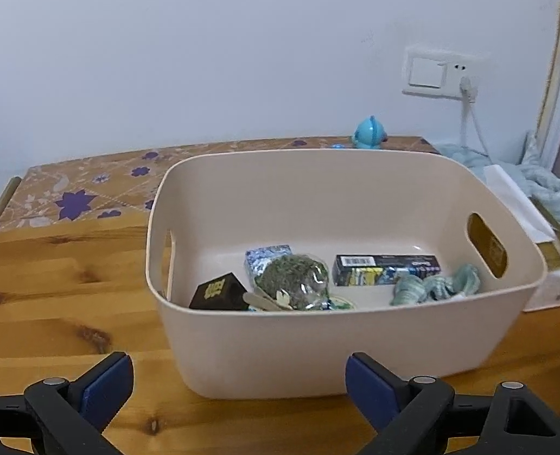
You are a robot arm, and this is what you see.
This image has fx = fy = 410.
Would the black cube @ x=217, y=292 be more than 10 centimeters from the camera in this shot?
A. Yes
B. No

A.

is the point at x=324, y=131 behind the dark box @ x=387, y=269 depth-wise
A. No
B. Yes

B.

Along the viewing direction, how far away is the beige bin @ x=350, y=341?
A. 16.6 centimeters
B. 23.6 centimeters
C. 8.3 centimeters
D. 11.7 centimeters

B.

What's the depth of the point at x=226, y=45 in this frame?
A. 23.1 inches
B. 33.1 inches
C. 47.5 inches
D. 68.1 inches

A.

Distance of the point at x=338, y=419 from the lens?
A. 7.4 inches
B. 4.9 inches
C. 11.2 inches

C.

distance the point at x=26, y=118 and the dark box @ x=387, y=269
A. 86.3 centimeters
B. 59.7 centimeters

B.

